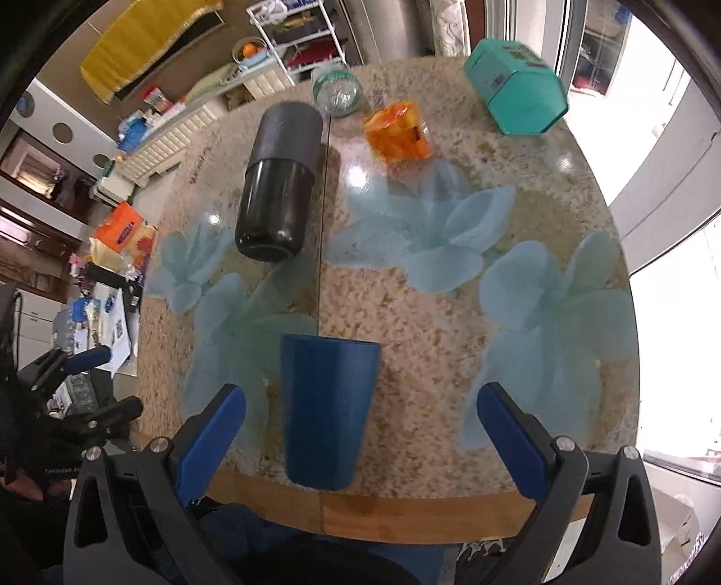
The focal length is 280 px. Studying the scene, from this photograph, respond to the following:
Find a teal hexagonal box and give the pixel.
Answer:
(514, 87)

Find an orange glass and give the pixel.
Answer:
[399, 131]

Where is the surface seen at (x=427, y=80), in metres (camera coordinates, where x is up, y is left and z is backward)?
(0.334, -0.095, -0.300)

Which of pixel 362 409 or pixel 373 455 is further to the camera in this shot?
pixel 373 455

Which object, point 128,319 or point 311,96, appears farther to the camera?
point 128,319

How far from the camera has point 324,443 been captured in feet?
0.565

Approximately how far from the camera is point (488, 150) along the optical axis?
0.830ft

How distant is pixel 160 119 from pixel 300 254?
7.251 feet

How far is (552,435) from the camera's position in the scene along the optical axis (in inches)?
7.14

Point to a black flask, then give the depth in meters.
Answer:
[279,180], 0.230 meters

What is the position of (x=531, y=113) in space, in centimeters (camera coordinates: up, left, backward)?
(21.7, -19.0, -21.0)

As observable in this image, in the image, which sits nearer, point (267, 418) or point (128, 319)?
point (267, 418)

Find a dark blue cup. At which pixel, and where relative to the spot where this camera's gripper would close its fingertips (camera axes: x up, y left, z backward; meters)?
(327,411), offset (-0.033, 0.024, -0.043)

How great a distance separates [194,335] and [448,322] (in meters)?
0.292

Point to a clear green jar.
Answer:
[338, 91]

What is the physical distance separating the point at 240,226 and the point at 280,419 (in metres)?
0.189

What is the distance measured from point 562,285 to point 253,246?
0.285m

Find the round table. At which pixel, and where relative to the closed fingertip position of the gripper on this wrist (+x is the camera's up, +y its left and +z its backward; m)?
(428, 314), offset (0.029, -0.055, -0.105)

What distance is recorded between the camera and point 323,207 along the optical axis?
0.938 ft

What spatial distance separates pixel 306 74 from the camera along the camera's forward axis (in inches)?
45.45

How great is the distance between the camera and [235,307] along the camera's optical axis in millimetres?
288

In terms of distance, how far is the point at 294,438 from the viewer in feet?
0.576

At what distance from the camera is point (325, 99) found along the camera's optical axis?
0.919 feet
